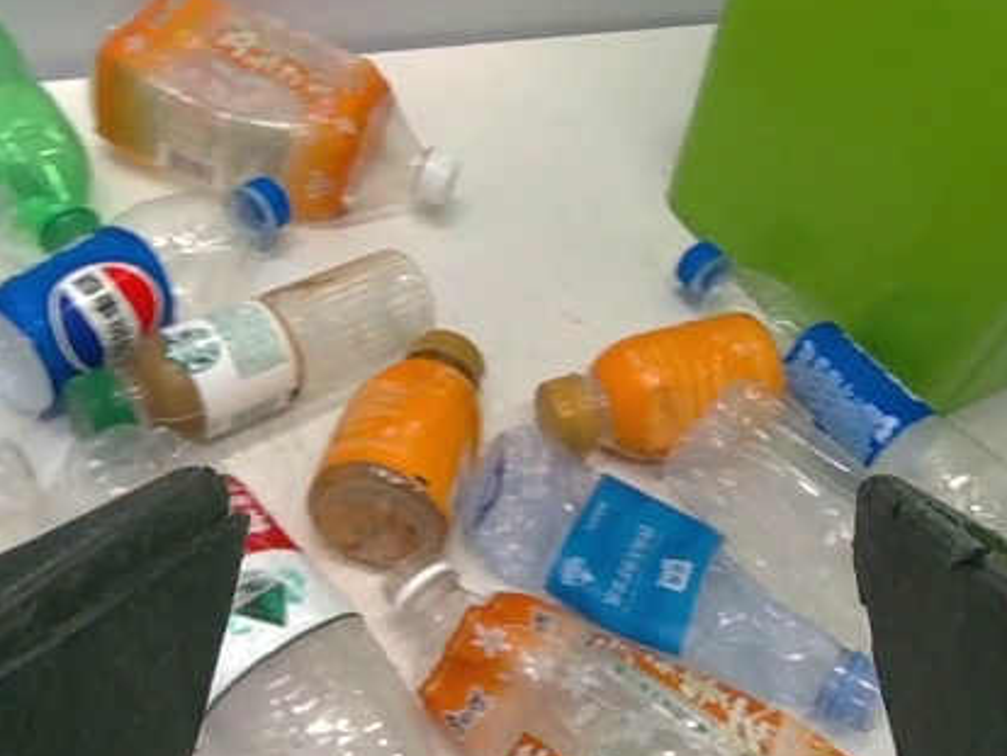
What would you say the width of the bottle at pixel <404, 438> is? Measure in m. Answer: Probably around 0.054m.
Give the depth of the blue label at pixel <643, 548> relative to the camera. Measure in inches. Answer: About 18.2in.
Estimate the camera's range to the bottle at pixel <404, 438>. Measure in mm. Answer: Around 435mm.
